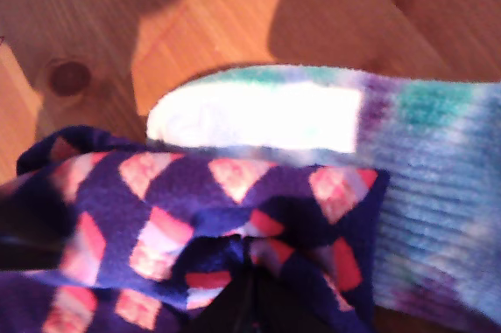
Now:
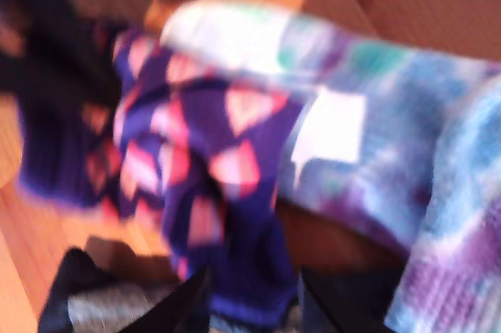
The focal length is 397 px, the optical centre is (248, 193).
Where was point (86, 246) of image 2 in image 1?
out of view
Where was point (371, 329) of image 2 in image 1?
on the gripper
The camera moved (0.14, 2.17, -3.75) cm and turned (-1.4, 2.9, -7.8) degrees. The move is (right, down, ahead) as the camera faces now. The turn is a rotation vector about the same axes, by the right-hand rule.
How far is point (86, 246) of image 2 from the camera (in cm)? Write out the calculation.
Match in image 1: out of view, so can't triangulate
Depth by eye ≈ 22.0 cm
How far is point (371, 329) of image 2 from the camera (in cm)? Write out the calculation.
Match in image 1: it moves with the camera, so can't triangulate
Depth by eye ≈ 8.9 cm
